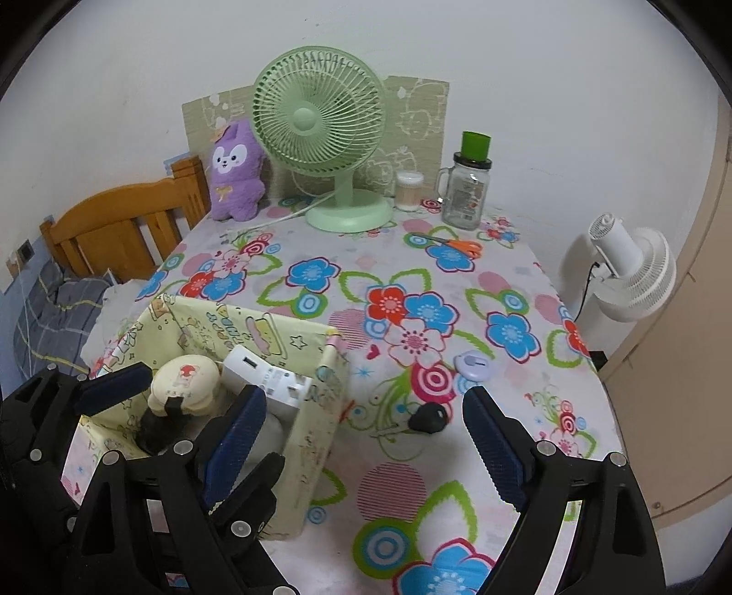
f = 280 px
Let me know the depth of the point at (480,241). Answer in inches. It's about 18.9 inches away.
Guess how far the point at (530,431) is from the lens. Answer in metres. About 0.236 metres.
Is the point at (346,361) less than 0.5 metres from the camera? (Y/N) Y
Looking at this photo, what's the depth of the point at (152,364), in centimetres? The depth is 22.4 centimetres.
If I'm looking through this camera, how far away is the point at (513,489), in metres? Looks like 0.062 metres.
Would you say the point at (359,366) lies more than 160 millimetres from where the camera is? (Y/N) Y
